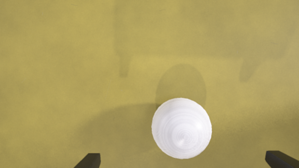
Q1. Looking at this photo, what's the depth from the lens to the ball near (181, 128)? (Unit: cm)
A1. 10.8

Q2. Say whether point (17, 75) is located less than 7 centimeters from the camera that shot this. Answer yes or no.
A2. No.

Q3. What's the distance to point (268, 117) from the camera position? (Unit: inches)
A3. 5.9

